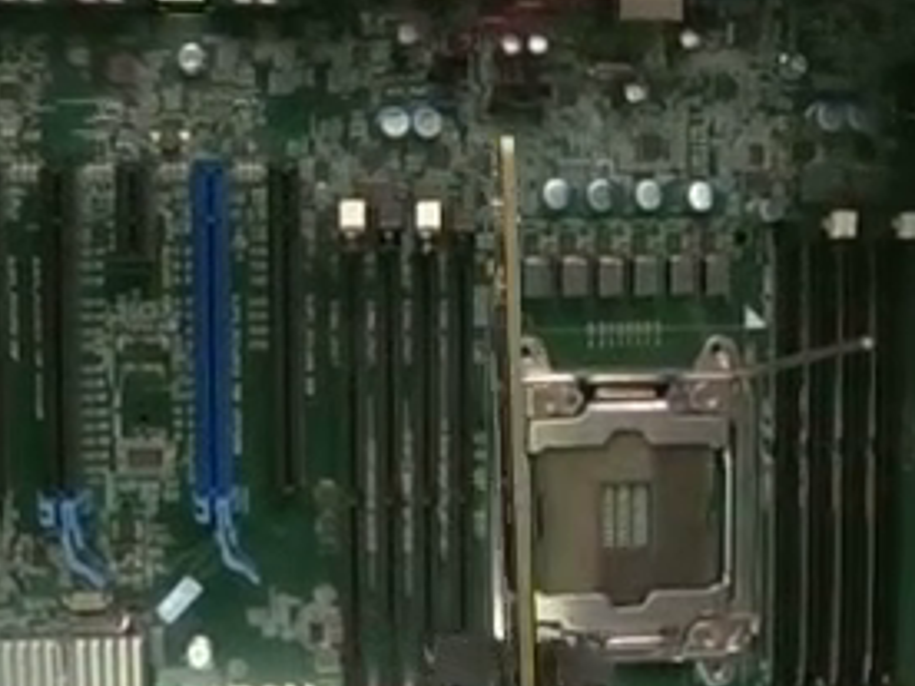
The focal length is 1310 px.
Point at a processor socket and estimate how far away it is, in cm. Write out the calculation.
Position in the image: (641, 455)
Edge pixels: (636, 372), (644, 661)
Size in pixels = sqrt((644 - 636)^2 + (661 - 372)^2) = 289 px
True size: about 8.3 cm
Depth = focal length * true size / size in pixels = 1310 * 8.3 / 289 = 37.6 cm
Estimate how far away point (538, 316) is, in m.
0.374
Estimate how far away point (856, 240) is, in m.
0.369
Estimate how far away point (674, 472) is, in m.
0.377
